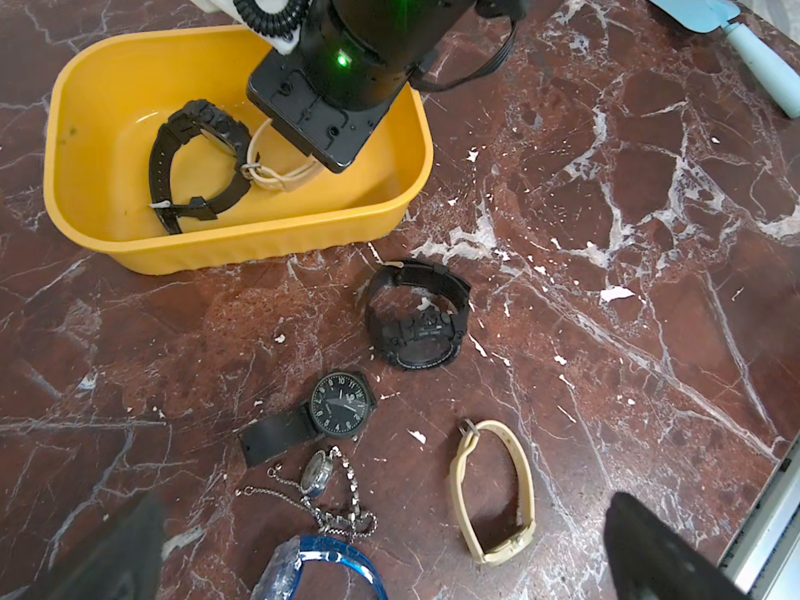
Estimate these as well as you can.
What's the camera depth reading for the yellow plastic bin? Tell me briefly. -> 33.5 centimeters from the camera.
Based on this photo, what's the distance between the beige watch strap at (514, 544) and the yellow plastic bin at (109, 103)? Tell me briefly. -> Roughly 39.3 centimeters in a straight line.
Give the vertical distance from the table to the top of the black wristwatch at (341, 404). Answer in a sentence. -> It reaches 2.7 centimeters.
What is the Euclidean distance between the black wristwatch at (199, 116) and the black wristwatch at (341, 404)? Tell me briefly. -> Just about 21.1 centimeters.
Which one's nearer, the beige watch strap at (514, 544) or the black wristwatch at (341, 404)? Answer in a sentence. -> The beige watch strap is the nearer one.
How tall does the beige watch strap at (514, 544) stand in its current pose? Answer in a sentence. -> It stands 3.2 centimeters high.
